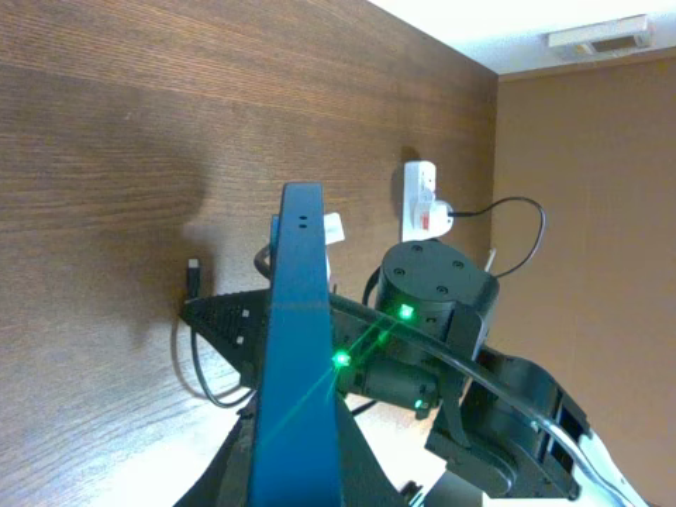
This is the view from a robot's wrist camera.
Calculate the distance from the spot at pixel (224, 289) to the spot at pixel (226, 23).
1: 0.450 m
2: 0.234 m
3: 0.122 m
2
please estimate depth for the spot at pixel (224, 289)
1: 0.280 m
2: 0.414 m
2
How far off is the spot at pixel (611, 92) from the spot at pixel (468, 193)?
1: 0.621 m
2: 0.077 m
3: 0.309 m
4: 0.154 m
3
What's the camera's distance to the spot at pixel (468, 193)?
1: 0.593 m
2: 0.889 m
3: 0.395 m
2
Camera distance of the spot at pixel (611, 92)?
1: 0.544 m
2: 0.858 m
2
Tell me how far into the scene the spot at pixel (226, 23) sits, measured from the camera.
1: 1.124 m
2: 0.390 m
3: 0.662 m
4: 1.909 m
2
i need the depth for the spot at pixel (613, 51)
1: 0.523 m
2: 0.783 m
3: 1.171 m
2
